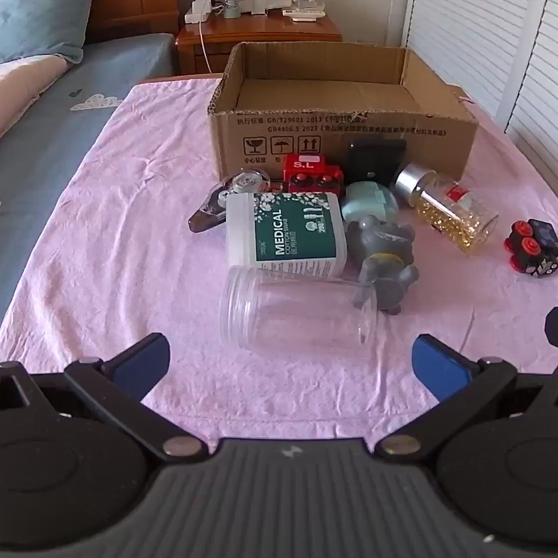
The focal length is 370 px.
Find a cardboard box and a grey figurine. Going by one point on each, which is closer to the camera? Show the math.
Cardboard box: at (283, 96), depth ≈ 46.4 cm
Grey figurine: at (380, 248), depth ≈ 25.7 cm
Compare the depths: 25.7 < 46.4
Closer to the camera: grey figurine
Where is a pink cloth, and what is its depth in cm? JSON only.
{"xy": [116, 268], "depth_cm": 28.3}
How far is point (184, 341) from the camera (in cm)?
24.1
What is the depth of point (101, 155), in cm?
38.9
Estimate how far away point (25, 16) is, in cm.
70.0
